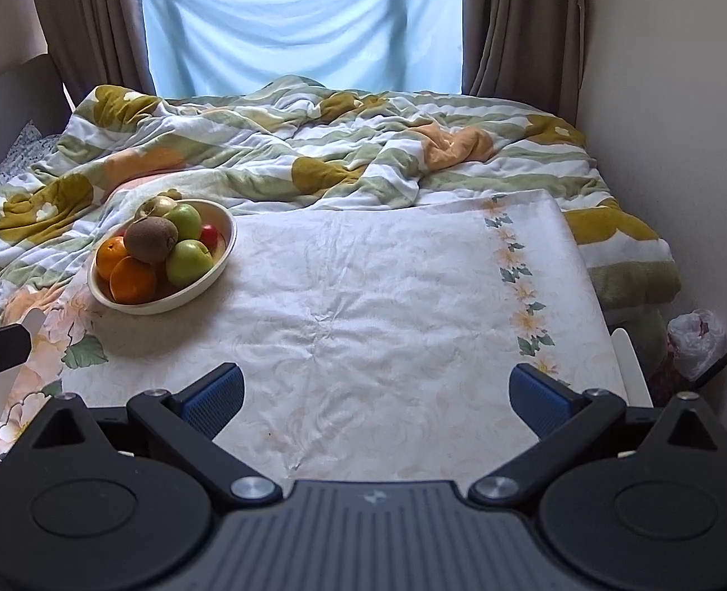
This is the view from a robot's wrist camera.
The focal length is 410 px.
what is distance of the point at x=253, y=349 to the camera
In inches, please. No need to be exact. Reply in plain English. From the lens, the point at x=253, y=349 is about 15 inches away.
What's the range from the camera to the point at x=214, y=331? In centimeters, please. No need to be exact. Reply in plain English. The range from the camera to the point at x=214, y=331 is 40 centimeters.
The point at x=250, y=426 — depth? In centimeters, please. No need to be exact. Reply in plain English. The point at x=250, y=426 is at a depth of 33 centimeters.
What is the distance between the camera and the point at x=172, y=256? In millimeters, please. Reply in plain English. From where the picture was taken, the point at x=172, y=256 is about 408 millimeters away.
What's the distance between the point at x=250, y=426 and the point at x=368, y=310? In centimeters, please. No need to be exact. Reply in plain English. The segment joining the point at x=250, y=426 and the point at x=368, y=310 has a length of 16 centimeters.
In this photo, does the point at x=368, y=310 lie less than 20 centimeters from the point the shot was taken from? No.
